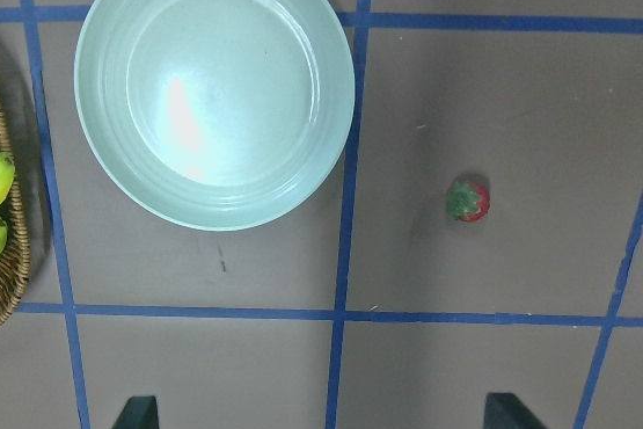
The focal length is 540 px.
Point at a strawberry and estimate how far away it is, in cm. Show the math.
Pixel: (469, 200)
Edge pixels: (446, 201), (489, 201)
Size in pixels = 489 - 446 = 43 px
Actual size ≈ 3.1 cm
Distance = focal length × actual size / size in pixels = 540 × 3.1 / 43 = 38.9 cm
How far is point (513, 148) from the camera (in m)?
0.418
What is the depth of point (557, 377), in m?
0.499
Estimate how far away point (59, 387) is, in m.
0.509
